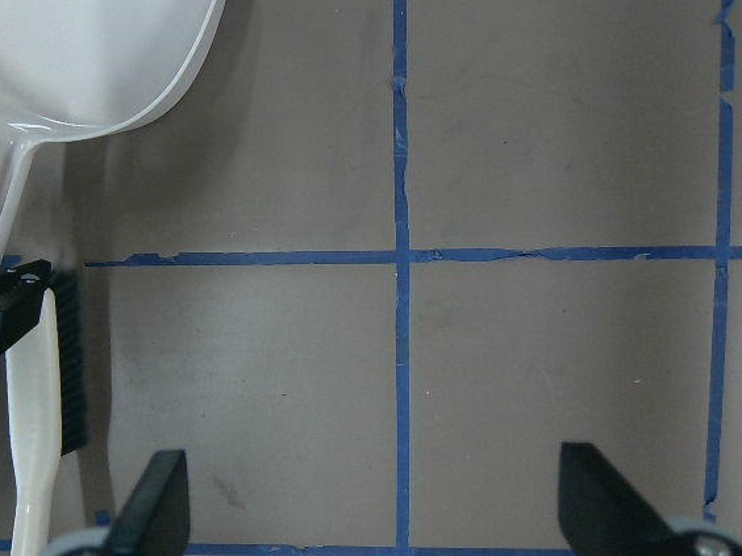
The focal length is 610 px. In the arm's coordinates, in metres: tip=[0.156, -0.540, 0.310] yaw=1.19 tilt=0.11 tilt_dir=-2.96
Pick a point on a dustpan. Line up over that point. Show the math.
Dustpan: at (50, 33)
Going straight down, the gripper lands at: (364, 307)
Error right in the picture ≈ -0.235 m
Error up in the picture ≈ 0.215 m
Picture right, in the arm's axes = (cos(yaw), sin(yaw)) = (cos(1.19), sin(1.19)) = (0.372, 0.928)
Picture up, in the arm's axes = (-sin(yaw), cos(yaw)) = (-0.928, 0.372)
Move = error right × picture right + error up × picture up = -0.235 × (0.372, 0.928) + 0.215 × (-0.928, 0.372) = (-0.287, -0.138) m
New position = tip + move = (0.156, -0.540) + (-0.287, -0.138) = (-0.131, -0.678) m
Length of the move = √((-0.287)² + (-0.138)²) = 0.318 m
Lined up to begin with (within 0.02 m)? 0.318 ≥ 0.02, so no
